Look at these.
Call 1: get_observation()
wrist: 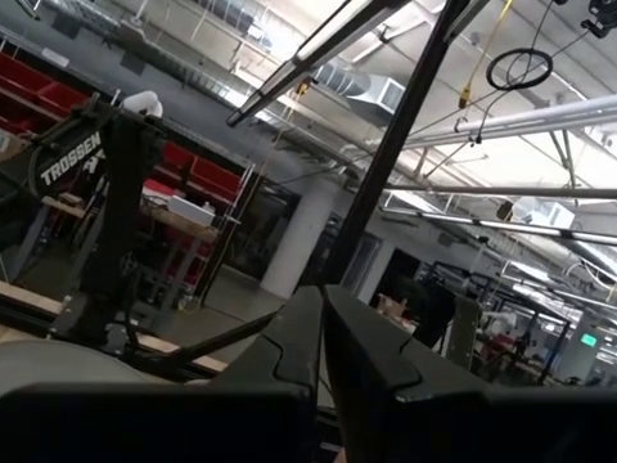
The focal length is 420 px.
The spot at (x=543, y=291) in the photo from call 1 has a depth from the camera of 4.99 meters.
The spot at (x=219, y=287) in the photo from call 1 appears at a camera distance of 4.79 meters.
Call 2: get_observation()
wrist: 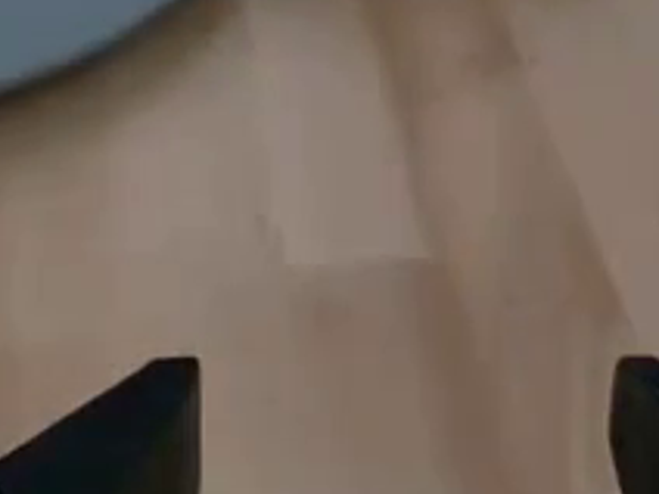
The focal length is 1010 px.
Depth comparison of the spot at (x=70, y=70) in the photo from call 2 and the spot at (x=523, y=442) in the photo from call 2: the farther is the spot at (x=70, y=70) in the photo from call 2.
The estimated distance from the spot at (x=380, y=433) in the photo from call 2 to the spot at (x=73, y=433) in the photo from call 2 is 0.18 meters.
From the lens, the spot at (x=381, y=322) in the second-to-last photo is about 0.08 meters away.
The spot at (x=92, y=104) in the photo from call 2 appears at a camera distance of 0.33 meters.
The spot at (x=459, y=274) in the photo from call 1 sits 5.03 meters from the camera.
